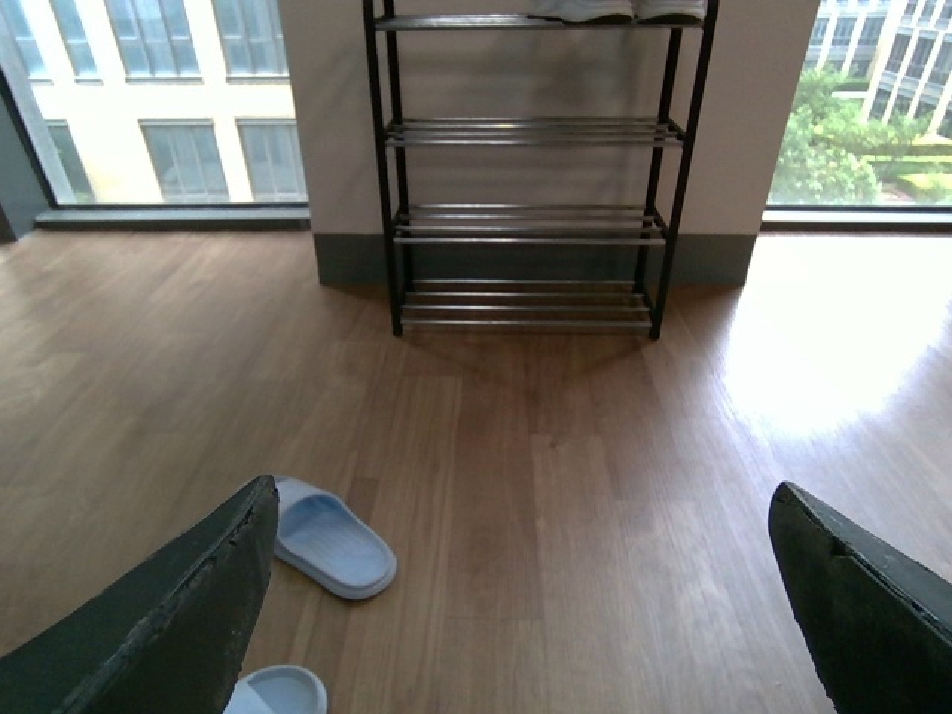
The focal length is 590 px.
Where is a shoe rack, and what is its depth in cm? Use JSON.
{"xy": [424, 301], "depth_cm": 126.0}
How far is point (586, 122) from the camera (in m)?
1.14
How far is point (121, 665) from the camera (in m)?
0.06
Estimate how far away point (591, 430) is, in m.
0.89
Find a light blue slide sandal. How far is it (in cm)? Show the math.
Position in the image: (322, 539)
Edges: (305, 573), (346, 508)
Size in pixels = sqrt((346 - 305)^2 + (573 - 508)^2) = 77 px
Real size: about 8.9 cm
Depth = focal length * real size / size in pixels = 590 * 8.9 / 77 = 68.2 cm
